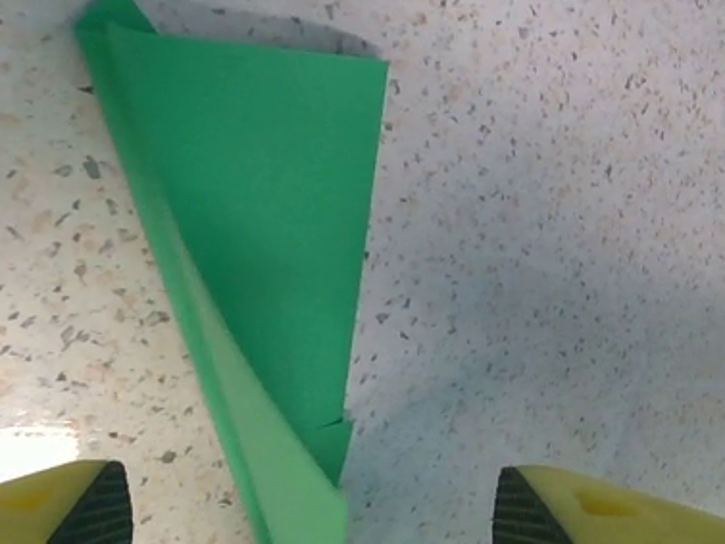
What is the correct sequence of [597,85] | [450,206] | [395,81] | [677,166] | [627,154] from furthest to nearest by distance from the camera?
1. [677,166]
2. [627,154]
3. [597,85]
4. [450,206]
5. [395,81]

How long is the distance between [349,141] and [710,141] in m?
0.195

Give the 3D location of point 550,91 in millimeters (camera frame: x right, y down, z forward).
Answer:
(60, -58, 241)

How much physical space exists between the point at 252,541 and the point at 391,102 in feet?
0.411

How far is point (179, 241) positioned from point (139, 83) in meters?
0.035

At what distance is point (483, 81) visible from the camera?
219 mm

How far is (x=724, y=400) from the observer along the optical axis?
0.395m

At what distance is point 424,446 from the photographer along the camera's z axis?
247 mm

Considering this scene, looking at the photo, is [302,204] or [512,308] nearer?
[302,204]

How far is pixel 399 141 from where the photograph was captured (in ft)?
0.668

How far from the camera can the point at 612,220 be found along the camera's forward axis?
0.284 meters

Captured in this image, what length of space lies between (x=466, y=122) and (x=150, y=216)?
0.334 feet

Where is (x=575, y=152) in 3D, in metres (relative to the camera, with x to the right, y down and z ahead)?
(0.072, -0.041, 0.258)

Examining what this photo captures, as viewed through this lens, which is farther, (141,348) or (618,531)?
(141,348)

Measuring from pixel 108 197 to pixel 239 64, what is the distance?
0.041 metres

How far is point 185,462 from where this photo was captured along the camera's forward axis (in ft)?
0.611

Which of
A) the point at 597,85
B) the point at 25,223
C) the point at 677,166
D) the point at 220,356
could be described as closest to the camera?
the point at 25,223

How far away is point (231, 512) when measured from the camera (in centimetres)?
20.1

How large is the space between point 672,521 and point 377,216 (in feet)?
0.452

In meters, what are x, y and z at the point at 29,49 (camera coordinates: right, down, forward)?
(-0.063, -0.042, 0.135)

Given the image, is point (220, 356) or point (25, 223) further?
point (220, 356)

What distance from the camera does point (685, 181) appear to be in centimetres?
31.1

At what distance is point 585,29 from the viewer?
0.800ft
